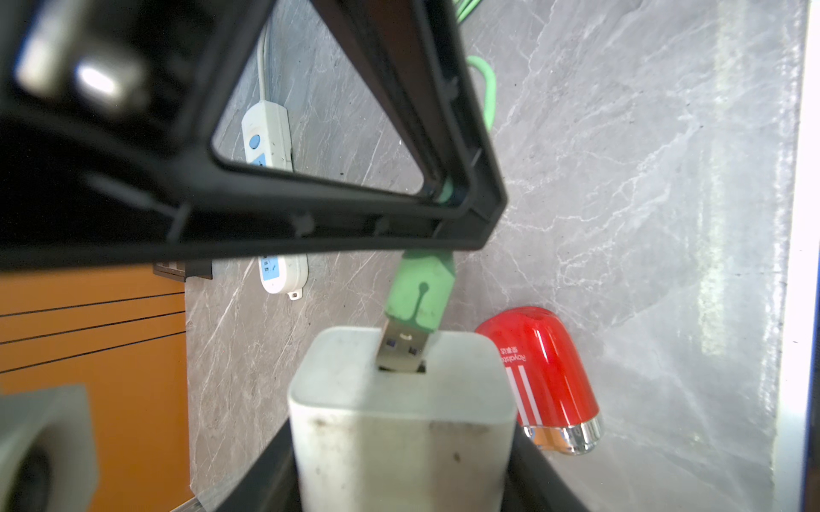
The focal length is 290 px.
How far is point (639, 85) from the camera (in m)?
0.145
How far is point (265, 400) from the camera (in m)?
0.370
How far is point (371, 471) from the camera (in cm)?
6.7
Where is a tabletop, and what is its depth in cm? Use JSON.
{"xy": [643, 177], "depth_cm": 14.5}
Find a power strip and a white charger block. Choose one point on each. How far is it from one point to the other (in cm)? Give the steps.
Power strip: pixel (284, 274), depth ≈ 28.7 cm
White charger block: pixel (399, 399), depth ≈ 6.6 cm
Difference across the image ≈ 11.7 cm
Depth difference = 28.7 - 6.6 = 22.1 cm
Distance = √(difference across the image² + depth difference²) = √(11.7² + 22.1²) = 25.0 cm
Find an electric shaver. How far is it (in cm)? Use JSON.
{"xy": [539, 376], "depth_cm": 14.6}
